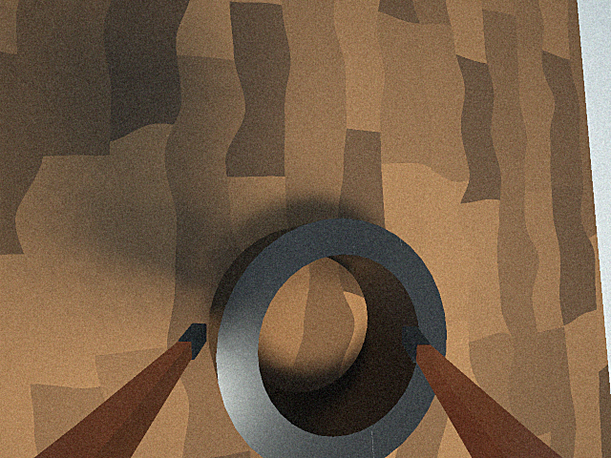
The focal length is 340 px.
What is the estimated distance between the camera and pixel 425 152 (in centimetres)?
22.7

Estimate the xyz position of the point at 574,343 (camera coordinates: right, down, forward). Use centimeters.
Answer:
(20.5, 8.7, 26.1)

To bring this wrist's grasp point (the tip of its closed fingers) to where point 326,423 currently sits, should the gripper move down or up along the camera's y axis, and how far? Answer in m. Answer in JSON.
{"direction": "down", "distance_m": 0.046}

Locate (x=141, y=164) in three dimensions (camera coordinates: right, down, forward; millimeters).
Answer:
(-81, -32, 169)

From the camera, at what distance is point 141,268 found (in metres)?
0.166

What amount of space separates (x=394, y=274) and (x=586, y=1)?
327mm

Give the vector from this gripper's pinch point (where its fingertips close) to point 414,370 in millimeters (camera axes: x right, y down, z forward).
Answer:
(51, 24, 22)

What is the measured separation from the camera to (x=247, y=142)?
0.614ft

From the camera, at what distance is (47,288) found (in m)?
0.152

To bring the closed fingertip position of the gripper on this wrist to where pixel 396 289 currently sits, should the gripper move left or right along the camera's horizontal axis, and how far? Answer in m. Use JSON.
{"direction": "right", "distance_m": 0.045}

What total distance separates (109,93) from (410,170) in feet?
0.574

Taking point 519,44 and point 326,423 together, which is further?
point 519,44

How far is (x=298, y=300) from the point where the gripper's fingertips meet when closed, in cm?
5.6

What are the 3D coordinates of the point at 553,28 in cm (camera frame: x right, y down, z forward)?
(20.1, -16.3, 27.8)

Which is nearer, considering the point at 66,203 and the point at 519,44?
the point at 66,203

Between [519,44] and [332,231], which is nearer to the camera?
[332,231]

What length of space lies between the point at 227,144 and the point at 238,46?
0.184 ft

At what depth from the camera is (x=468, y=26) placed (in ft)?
0.810

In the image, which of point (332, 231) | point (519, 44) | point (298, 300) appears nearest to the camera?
point (332, 231)

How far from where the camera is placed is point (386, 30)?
8.77 inches

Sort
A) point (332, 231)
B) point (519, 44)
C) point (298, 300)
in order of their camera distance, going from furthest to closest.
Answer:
1. point (519, 44)
2. point (298, 300)
3. point (332, 231)

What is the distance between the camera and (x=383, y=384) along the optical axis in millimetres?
168

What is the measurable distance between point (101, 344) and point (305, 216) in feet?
0.387

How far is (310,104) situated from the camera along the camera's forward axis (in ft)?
0.660

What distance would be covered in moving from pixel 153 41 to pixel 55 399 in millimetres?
175

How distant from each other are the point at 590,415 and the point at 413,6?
32.9 centimetres

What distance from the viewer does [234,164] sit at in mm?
184
